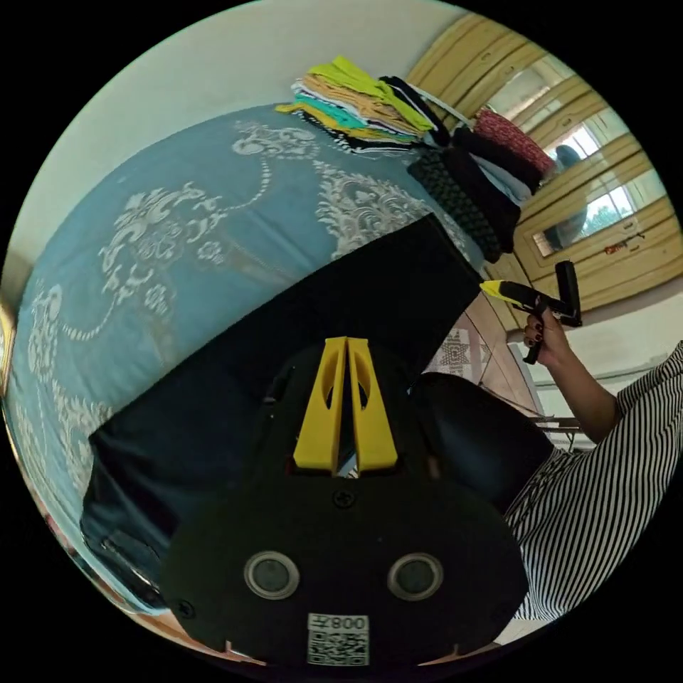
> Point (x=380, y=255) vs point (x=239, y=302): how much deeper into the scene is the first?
~0.113 m
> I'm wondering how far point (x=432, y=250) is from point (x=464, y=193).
~0.319 m
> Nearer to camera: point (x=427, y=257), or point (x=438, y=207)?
Point (x=427, y=257)
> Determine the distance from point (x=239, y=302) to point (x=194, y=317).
~0.090 m
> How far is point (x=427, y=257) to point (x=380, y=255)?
~0.156 m
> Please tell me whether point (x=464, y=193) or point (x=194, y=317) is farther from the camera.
Point (x=464, y=193)
